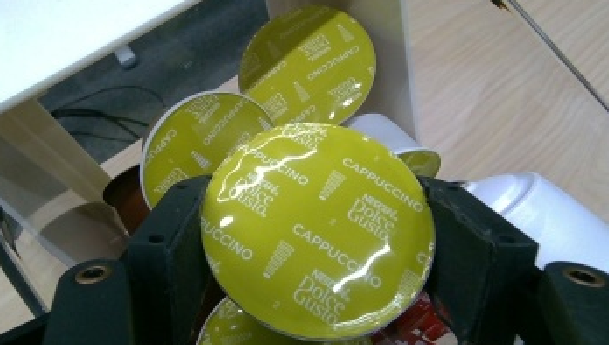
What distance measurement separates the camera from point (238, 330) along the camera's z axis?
0.106 metres

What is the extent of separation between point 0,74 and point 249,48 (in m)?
0.084

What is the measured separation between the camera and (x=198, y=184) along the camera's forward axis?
0.305 feet

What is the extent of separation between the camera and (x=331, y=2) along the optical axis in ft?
0.497

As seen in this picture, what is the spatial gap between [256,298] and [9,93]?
0.070 metres

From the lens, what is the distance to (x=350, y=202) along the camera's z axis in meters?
0.084

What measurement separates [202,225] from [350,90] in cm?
8.0

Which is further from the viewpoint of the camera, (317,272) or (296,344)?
(296,344)

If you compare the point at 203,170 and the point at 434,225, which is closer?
the point at 434,225

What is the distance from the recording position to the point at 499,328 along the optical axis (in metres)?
0.075

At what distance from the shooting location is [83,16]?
0.306ft

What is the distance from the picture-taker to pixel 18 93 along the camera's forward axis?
0.258ft

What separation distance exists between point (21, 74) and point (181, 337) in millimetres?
69

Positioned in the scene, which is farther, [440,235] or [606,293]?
[440,235]

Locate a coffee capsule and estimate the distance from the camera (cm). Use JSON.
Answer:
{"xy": [317, 230], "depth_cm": 8.1}

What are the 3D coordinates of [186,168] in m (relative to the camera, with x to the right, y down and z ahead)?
(-0.039, -0.001, 0.124)

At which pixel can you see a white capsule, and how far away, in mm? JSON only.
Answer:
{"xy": [564, 214], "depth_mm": 95}

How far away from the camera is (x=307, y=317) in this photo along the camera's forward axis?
0.075m

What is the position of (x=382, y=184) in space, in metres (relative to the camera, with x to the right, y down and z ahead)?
(0.018, 0.003, 0.087)
